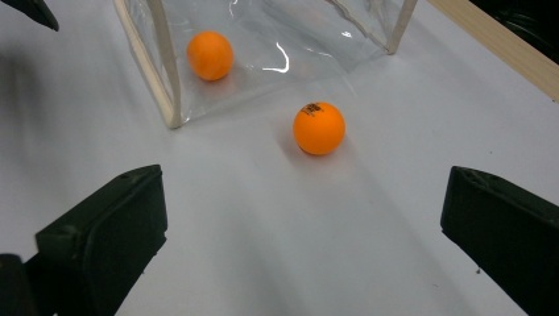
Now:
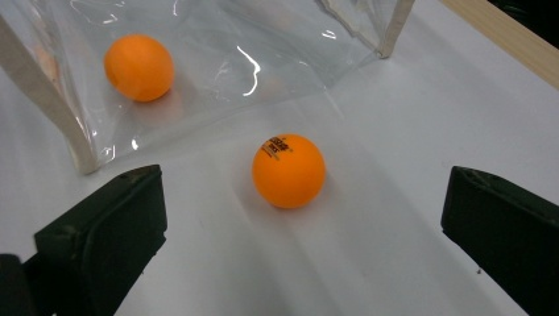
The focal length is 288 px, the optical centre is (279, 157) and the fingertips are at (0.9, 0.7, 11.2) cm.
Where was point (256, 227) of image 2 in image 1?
[294, 168]
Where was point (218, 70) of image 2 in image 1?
[264, 58]
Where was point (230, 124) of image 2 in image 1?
[273, 97]
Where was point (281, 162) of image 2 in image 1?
[315, 118]
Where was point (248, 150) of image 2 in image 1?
[288, 115]
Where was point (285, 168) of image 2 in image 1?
[318, 123]
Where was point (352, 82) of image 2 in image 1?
[365, 71]
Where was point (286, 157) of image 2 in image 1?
[319, 115]
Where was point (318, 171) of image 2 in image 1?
[340, 127]
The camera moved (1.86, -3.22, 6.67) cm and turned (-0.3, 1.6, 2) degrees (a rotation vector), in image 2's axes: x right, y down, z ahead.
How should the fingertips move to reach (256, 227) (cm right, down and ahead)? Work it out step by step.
In image 1: (294, 168)
Lens distortion: small
With the camera's turn undone = (294, 168) rotated by (0.3, -1.6, -2) degrees = (286, 166)
Disparity in y = 166 - 227 = -61 px
Pixels from centre = 166 - 157 = 9 px
Depth = (focal length * move down - pixels from centre * move ahead) / disparity = (288 * (-3.22) - 9 * 6.67) / (-61) = (-927.36 - 60.03) / (-61) = -987.39 / (-61) = 16.2 cm
Right of the camera = (x - centre x) * depth / focal length = (256 - 279) * 16.2 / 288 = -1.3 cm
Down from the camera = (y - centre y) * depth / focal length = (227 - 157) * 16.2 / 288 = 3.9 cm
From the fingertips = (right, down, depth) - fingertips = (-1.3, 3.9, 16.2) - (0.9, 0.7, 11.2) = (-2.2, 3.2, 5.0) cm
Is that point where the fingertips would close? no
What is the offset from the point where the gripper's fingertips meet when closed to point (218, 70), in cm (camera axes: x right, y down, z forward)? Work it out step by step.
In image 1: (264, 58)
Lens distortion: small
With the camera's turn undone = (264, 58) rotated by (0.3, -1.6, -2) degrees = (252, 57)
Disparity in x = 252 - 218 = 34 px
Pixels from centre = 252 - 279 = -27 px
Depth = (focal length * move right - pixels from centre * move ahead) / disparity = (288 * 1.86 - (-27) * 6.67) / 34 = (535.68 - (-180.09)) / 34 = 715.77 / 34 = 21.1 cm
Right of the camera = (x - centre x) * depth / focal length = (218 - 279) * 21.1 / 288 = -4.5 cm
Down from the camera = (y - centre y) * depth / focal length = (70 - 157) * 21.1 / 288 = -6.4 cm
From the fingertips = (right, down, depth) - fingertips = (-4.5, -6.4, 21.1) - (0.9, 0.7, 11.2) = (-5.4, -7.1, 9.9) cm
Is that point where the fingertips would close? no
